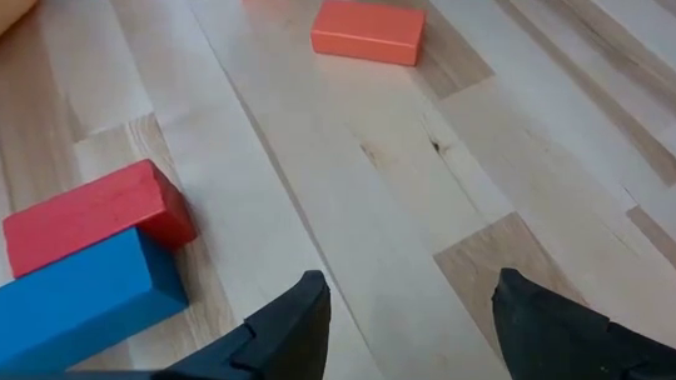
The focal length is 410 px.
Would the orange block at [362, 30] take up less of the picture if it were relocated to the blue block at [59, 315]'s position? No
Were both items moved onto the same ray from the camera without changing their distances, which would be the occluded one, the blue block at [59, 315] or the orange block at [362, 30]? The orange block
Keeping the blue block at [59, 315] visible while masking the orange block at [362, 30], from which side of the image should a card slide in: right or left? Right
After mirroring the image horizontally, which of the two has the larger x coordinate, the red block at [134, 198] or the orange block at [362, 30]? The red block
If the gripper's shell got scuffed by the blue block at [59, 315], which side, left or right in the camera's view, would the scuff least likely be on? Right
Scanning this photo from top to bottom, which do you reach first, the orange block at [362, 30] or the red block at [134, 198]? The orange block
